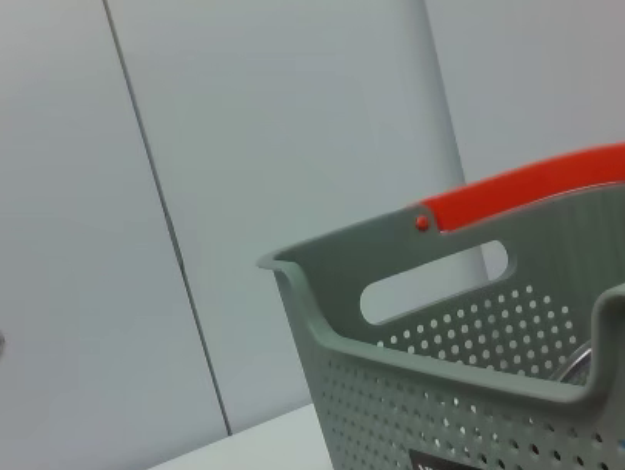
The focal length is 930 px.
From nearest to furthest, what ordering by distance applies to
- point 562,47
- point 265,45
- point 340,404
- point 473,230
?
point 340,404
point 473,230
point 562,47
point 265,45

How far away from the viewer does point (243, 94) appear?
86.9 cm

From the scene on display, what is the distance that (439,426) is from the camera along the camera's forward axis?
0.386m

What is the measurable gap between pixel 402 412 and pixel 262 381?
495 mm

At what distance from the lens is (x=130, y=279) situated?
0.843 meters

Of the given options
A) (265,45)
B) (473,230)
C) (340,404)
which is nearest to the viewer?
(340,404)

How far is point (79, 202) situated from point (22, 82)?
113 millimetres

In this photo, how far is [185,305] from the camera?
86.3 centimetres

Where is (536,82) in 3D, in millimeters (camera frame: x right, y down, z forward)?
(181, -123, 779)

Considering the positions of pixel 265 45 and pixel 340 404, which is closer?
pixel 340 404

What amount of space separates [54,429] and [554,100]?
1.685 ft

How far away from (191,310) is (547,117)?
356 millimetres

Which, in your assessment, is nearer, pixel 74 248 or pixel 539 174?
pixel 539 174

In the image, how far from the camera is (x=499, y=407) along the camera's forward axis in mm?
343

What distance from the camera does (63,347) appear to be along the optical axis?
0.826 metres

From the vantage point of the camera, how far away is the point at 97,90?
822 mm

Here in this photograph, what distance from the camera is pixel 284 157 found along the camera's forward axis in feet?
2.912

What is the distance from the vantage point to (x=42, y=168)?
810 millimetres

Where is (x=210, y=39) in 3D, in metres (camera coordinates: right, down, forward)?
(-0.094, -0.178, 0.854)

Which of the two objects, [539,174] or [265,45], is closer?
[539,174]

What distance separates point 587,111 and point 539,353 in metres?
0.215

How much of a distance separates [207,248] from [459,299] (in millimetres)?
333

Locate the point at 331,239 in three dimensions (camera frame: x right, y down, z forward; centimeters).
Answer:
(1.1, 0.3, 55.2)
